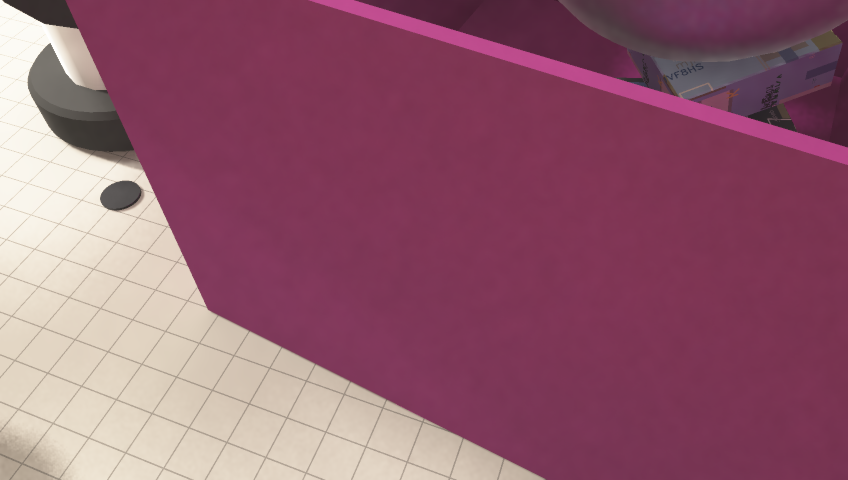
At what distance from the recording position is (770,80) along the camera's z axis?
33.1cm

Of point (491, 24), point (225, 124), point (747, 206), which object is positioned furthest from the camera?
point (491, 24)

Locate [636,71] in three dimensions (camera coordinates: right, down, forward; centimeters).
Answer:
(16.5, -13.1, 50.6)

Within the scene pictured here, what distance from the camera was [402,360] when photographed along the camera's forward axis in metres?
0.29

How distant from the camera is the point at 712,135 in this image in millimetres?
140

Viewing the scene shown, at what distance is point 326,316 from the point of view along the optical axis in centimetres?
29.9

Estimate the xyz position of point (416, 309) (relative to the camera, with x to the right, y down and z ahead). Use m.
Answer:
(-0.003, 0.027, 0.255)

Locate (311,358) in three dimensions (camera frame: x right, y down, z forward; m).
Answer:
(-0.060, 0.063, 0.345)

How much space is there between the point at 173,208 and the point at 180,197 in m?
0.01

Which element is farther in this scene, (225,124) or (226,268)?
(226,268)

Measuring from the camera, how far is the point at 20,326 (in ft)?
1.19

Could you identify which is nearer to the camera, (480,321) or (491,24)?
(480,321)

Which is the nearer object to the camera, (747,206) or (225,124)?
(747,206)

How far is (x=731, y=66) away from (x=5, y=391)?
41.0 cm

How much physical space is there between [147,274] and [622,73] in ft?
1.22

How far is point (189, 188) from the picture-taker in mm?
275

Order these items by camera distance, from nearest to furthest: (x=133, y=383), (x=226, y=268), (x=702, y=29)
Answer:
(x=702, y=29) → (x=226, y=268) → (x=133, y=383)

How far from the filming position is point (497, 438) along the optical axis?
0.30 metres

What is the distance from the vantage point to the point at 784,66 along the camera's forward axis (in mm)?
325

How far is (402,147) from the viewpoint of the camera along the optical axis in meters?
0.19

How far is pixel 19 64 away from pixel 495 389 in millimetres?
473

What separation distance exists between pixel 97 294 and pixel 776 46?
14.58 inches

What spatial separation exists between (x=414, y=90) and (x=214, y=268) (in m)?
0.19
